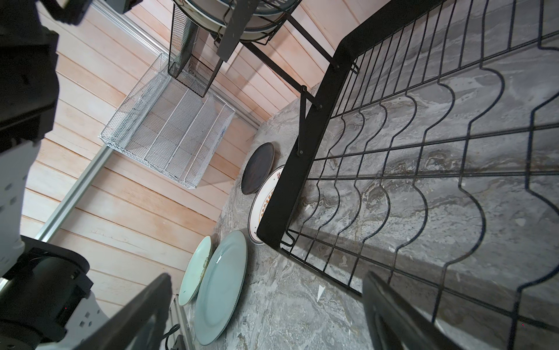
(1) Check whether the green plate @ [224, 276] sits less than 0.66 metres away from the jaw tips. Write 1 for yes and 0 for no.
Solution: 1
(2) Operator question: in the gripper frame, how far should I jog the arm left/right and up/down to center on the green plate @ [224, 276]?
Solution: 0.097 metres to the left, then 0.340 metres down
